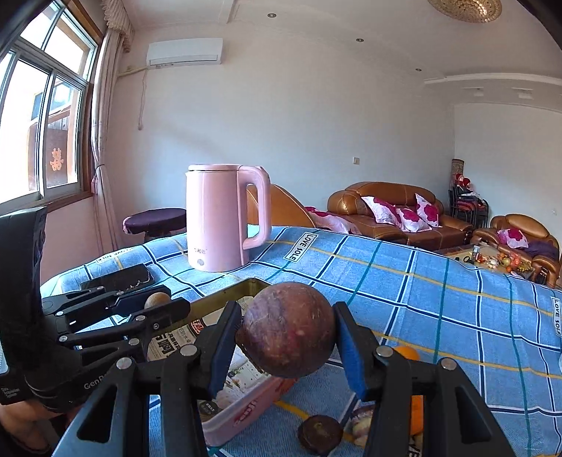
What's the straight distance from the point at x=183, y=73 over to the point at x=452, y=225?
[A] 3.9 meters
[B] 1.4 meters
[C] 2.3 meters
A
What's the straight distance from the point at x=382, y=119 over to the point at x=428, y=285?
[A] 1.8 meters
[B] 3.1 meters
B
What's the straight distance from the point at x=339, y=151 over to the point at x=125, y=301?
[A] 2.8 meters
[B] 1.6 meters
A
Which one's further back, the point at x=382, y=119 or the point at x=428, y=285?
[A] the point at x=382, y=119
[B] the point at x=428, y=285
A
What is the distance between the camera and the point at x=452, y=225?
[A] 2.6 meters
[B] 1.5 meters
A
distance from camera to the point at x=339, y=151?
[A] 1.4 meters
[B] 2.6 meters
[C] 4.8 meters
B
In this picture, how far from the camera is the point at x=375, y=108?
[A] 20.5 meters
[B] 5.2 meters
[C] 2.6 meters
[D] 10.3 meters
C
